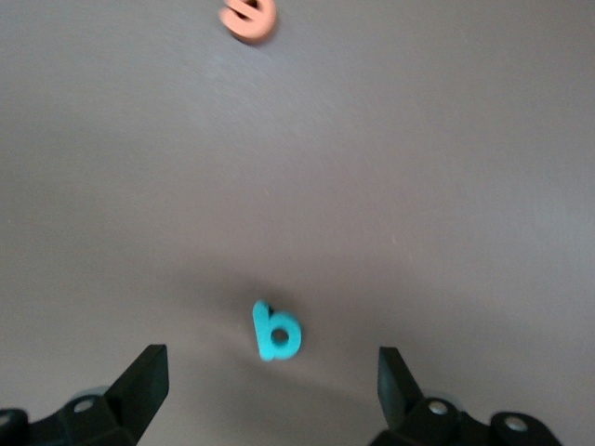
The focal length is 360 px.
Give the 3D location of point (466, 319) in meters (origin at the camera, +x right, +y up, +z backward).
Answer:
(0.094, -0.053, -0.201)

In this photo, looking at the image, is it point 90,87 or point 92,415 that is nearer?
point 92,415

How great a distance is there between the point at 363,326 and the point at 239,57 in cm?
16.4

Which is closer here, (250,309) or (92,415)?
(92,415)

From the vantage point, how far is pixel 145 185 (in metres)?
0.203

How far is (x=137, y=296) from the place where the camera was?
20.9cm

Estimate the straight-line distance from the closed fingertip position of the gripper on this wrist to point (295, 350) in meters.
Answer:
0.038

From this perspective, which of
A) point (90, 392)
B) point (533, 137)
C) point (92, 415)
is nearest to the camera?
point (92, 415)

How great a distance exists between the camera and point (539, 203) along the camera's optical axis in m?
0.194

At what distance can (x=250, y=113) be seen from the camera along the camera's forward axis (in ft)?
0.646

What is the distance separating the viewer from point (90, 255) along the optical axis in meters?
0.208

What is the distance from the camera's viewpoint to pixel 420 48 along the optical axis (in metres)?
0.190

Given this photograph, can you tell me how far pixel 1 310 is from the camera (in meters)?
0.213

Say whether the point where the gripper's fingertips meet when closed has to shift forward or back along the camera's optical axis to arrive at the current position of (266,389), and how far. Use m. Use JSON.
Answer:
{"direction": "forward", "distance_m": 0.046}

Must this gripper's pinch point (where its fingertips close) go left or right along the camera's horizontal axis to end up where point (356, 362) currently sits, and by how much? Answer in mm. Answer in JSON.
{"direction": "right", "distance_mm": 43}

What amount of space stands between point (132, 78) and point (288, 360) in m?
0.182

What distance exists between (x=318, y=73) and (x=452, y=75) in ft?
0.234

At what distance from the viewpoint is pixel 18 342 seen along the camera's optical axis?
0.215 meters

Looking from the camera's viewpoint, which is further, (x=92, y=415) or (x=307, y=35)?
(x=307, y=35)

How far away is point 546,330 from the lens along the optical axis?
200 millimetres

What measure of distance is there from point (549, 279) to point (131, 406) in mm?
212

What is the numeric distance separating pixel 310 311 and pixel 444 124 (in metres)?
0.126

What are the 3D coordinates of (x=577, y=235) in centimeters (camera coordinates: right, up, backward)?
(15.2, -0.6, -19.5)

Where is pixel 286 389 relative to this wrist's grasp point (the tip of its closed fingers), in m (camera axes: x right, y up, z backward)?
(0.003, -0.037, -0.046)

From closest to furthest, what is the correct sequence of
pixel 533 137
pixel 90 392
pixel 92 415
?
pixel 92 415
pixel 533 137
pixel 90 392

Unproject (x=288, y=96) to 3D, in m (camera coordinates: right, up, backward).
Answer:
(-0.006, 0.070, -0.195)

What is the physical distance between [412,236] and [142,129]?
16.2 cm
